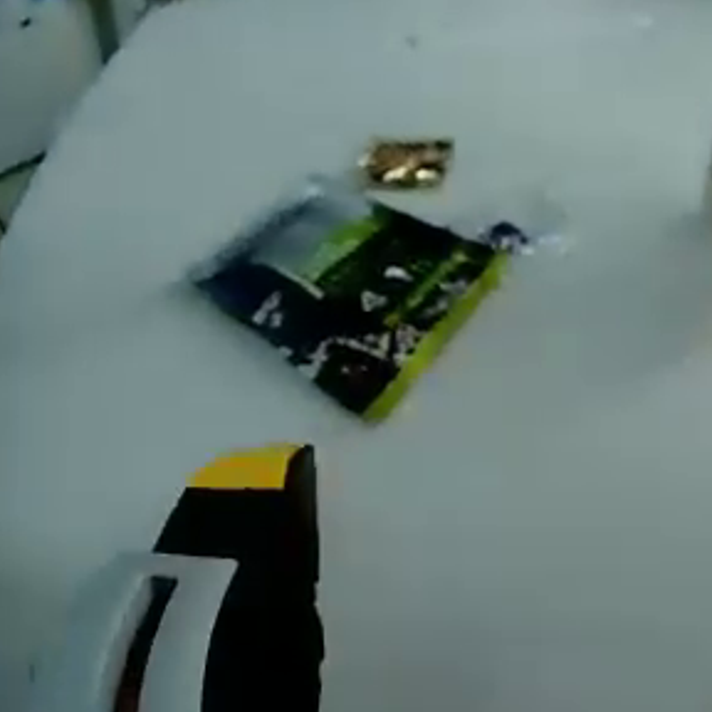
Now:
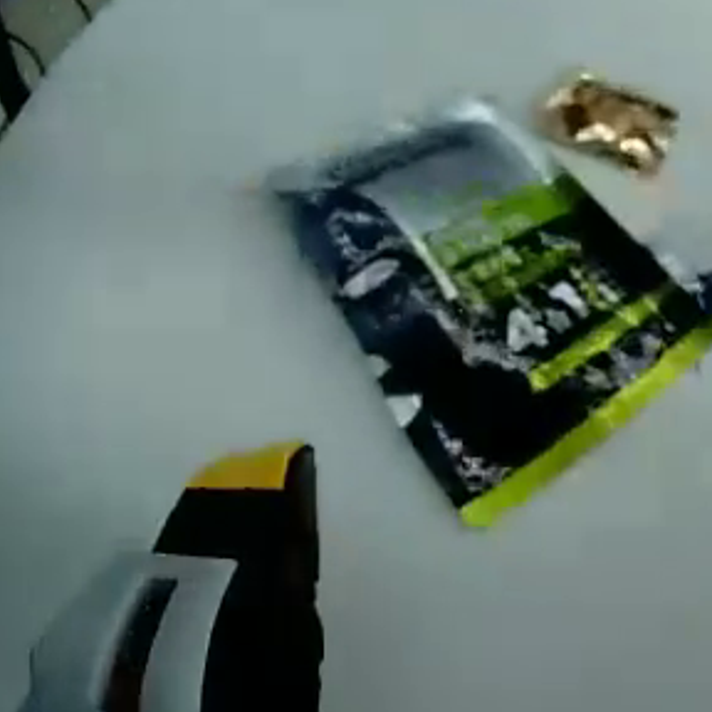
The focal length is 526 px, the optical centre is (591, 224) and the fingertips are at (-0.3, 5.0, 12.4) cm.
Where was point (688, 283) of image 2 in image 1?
[479, 238]
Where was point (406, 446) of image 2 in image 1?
[316, 389]
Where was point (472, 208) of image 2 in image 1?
[321, 245]
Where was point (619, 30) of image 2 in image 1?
[398, 101]
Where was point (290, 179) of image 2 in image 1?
[202, 271]
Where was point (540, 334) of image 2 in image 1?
[383, 299]
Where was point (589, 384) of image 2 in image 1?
[425, 315]
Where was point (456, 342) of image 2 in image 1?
[330, 320]
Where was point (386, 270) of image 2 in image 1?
[276, 298]
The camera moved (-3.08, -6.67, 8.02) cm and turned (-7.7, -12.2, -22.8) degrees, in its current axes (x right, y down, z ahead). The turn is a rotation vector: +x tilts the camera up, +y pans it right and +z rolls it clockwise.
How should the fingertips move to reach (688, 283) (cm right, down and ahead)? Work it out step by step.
In image 1: (479, 238)
Lens distortion: small
Without the rotation = (479, 238) rotated by (7.7, 12.2, 22.8) degrees = (607, 147)
Shift in y = 147 - 283 = -136 px
Pixels from centre = 147 - 224 = -77 px
Depth = (focal length * move down - pixels from centre * move ahead) / shift = (526 * (-6.67) - (-77) * 8.02) / (-136) = (-3508.42 - (-617.54)) / (-136) = -2890.88 / (-136) = 21.3 cm
Right of the camera = (x - centre x) * depth / focal length = (688 - 591) * 21.3 / 526 = 3.9 cm
Down from the camera = (y - centre y) * depth / focal length = (283 - 224) * 21.3 / 526 = 2.4 cm
Offset = (right, down, depth) - fingertips = (3.9, 2.4, 21.3) - (-0.3, 5.0, 12.4) = (4.2, -2.6, 8.9) cm
If I closed now, would that point be between the fingertips? no
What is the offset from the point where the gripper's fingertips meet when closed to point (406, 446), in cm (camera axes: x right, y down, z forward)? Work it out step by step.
In image 1: (316, 389)
Lens distortion: too large to triangulate
Depth by eye: about 14.6 cm
Right of the camera: about -5.8 cm
Down from the camera: about 6.9 cm
Offset = (right, down, depth) - fingertips = (-5.8, 6.9, 14.6) - (-0.3, 5.0, 12.4) = (-5.5, 1.9, 2.2) cm
If I closed now, would that point be between the fingertips? no
